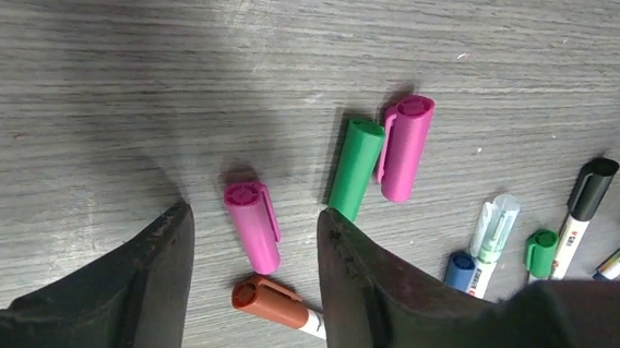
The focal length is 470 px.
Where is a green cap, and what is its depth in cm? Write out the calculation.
Position in the image: (365, 134)
Endpoints: (338, 164), (372, 173)
Size in the image = sqrt((372 - 338)^2 + (173 - 164)^2) = 35 px
Physical size: about 1.1 cm
Distance = focal length * physical size / size in the image = 470 * 1.1 / 35 = 14.8 cm
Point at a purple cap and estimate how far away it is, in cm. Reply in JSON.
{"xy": [246, 198], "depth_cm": 14.3}
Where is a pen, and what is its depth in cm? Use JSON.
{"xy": [596, 175], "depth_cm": 23.0}
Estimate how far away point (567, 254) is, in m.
0.28
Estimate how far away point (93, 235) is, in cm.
14.0
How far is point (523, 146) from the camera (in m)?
0.20
